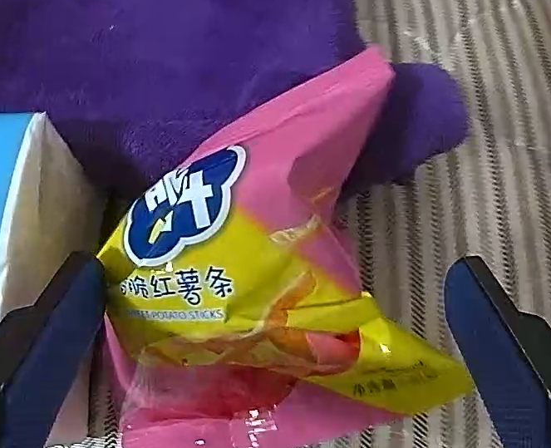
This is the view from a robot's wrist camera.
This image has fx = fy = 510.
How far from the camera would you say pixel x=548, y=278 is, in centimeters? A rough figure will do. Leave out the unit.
15
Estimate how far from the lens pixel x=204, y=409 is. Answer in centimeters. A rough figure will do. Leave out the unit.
13
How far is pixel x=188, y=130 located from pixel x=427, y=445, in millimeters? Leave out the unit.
118
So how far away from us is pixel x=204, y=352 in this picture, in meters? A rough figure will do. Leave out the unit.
0.11
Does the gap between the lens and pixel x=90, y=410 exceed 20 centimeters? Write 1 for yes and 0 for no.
0
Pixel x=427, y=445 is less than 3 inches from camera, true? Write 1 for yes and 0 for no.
0
